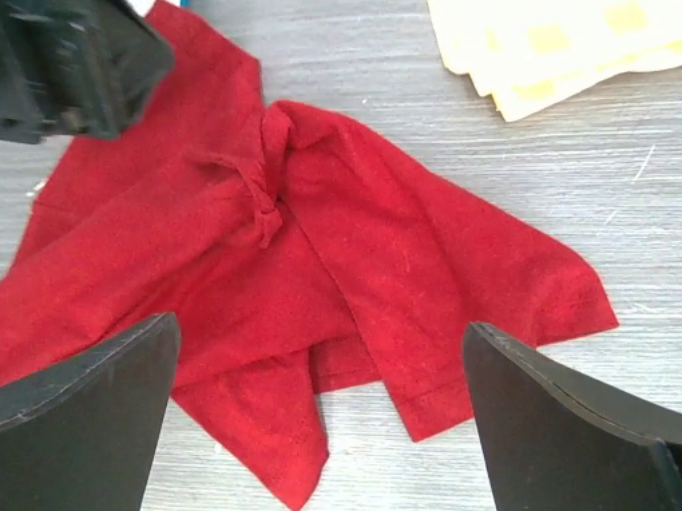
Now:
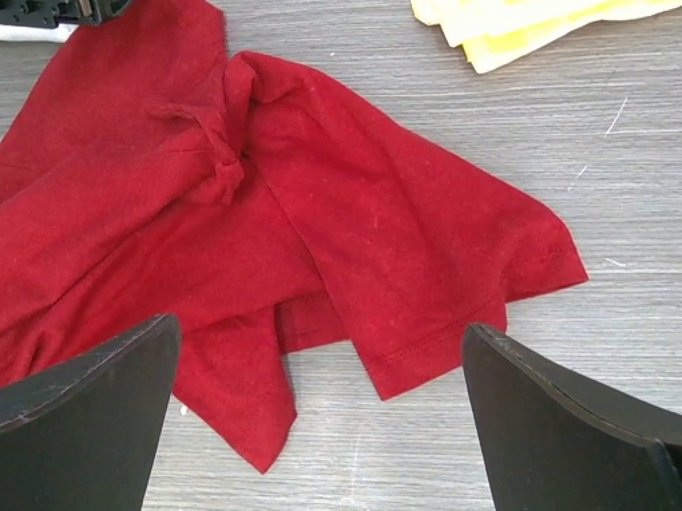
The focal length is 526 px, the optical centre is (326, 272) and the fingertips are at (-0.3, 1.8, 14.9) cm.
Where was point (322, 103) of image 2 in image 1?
[355, 149]
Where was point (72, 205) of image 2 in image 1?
[114, 247]
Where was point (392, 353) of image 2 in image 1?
[423, 395]
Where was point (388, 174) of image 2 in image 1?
[420, 219]
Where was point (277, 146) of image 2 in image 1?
[311, 191]
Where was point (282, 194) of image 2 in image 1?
[317, 238]
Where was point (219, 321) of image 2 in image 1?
[255, 362]
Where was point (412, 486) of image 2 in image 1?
out of view
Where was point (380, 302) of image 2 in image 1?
[412, 345]
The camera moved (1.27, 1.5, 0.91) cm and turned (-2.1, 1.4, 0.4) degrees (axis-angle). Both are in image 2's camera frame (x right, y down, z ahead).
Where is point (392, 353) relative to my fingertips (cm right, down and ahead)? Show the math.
Same point in image 1: (423, 395)
Lens distortion: small
Without the rotation = (423, 395) rotated by (2.1, -1.4, -0.4) degrees = (410, 374)
Disparity in y = 374 − 353 = 21 px
Pixels from centre = 374 − 272 = 102 px
Depth = (focal length × move down − pixels from centre × move ahead) ÷ disparity = (526 × 1.5 − 102 × 0.91) ÷ 21 = (789 − 92.82) ÷ 21 = 696.18 ÷ 21 = 33.2 cm
Right of the camera = (x − centre x) × depth ÷ focal length = (392 − 326) × 33.2 ÷ 526 = 4.2 cm
Down from the camera = (y − centre y) × depth ÷ focal length = (353 − 272) × 33.2 ÷ 526 = 5.1 cm
Offset = (right, down, depth) − fingertips = (4.2, 5.1, 33.2) − (-0.3, 1.8, 14.9) = (4.5, 3.3, 18.3) cm
Is that point where the fingertips would close? no
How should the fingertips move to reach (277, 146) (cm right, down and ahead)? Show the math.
Same point in image 1: (311, 191)
Lens distortion: small
Without the rotation = (311, 191) rotated by (2.1, -1.4, -0.4) degrees = (297, 171)
Disparity in y = 171 − 146 = 25 px
Pixels from centre = 171 − 272 = -101 px
Depth = (focal length × move down − pixels from centre × move ahead) ÷ disparity = (526 × 1.5 − (-101) × 0.91) ÷ 25 = (789 − (-91.91)) ÷ 25 = 880.91 ÷ 25 = 35.2 cm
Right of the camera = (x − centre x) × depth ÷ focal length = (277 − 326) × 35.2 ÷ 526 = -3.3 cm
Down from the camera = (y − centre y) × depth ÷ focal length = (146 − 272) × 35.2 ÷ 526 = -8.4 cm
Offset = (right, down, depth) − fingertips = (-3.3, -8.4, 35.2) − (-0.3, 1.8, 14.9) = (-3.0, -10.2, 20.3) cm
Is that point where the fingertips would close? no
